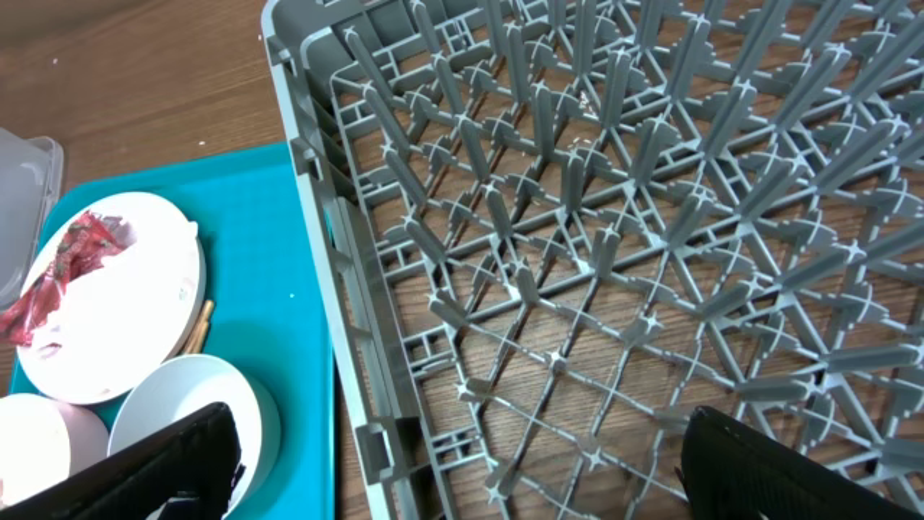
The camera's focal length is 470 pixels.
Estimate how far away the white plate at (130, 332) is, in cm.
38.6
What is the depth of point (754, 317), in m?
0.299
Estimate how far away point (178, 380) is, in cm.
35.5
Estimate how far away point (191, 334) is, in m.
0.388
